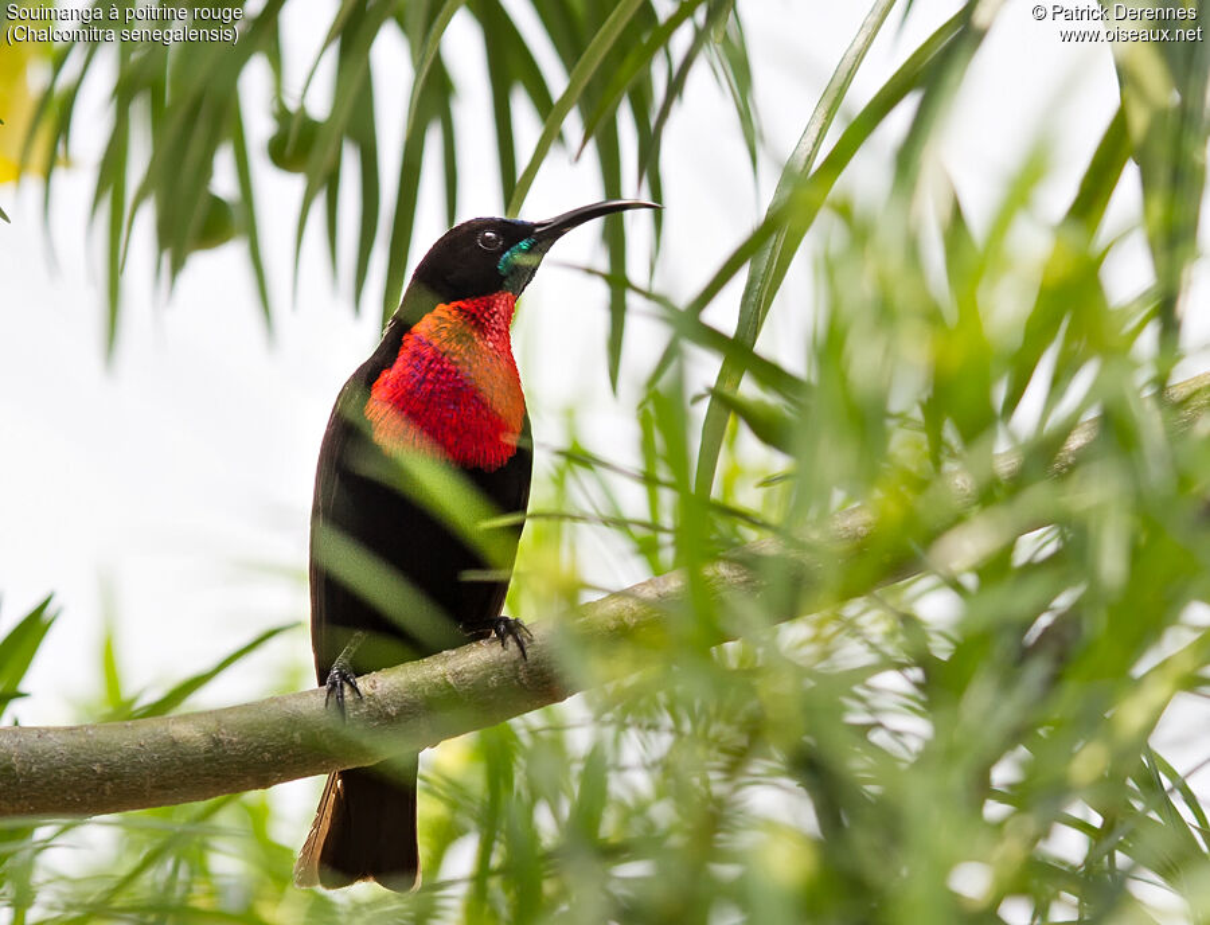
d(the narrow green leaf located at (250, 211), the sunbird located at (418, 512)) ... 8 cm
the narrow green leaf located at (250, 211) distance from lens ... 43 cm
pixel (857, 273) distance to camera ... 22 cm
greater camera distance (the sunbird located at (418, 512), pixel (832, 447)) ... the sunbird located at (418, 512)
distance camera to pixel (746, 764) ... 22 cm
pixel (832, 447)–pixel (746, 764) distance ... 4 cm
line length pixel (857, 273) to pixel (862, 609) ... 4 cm
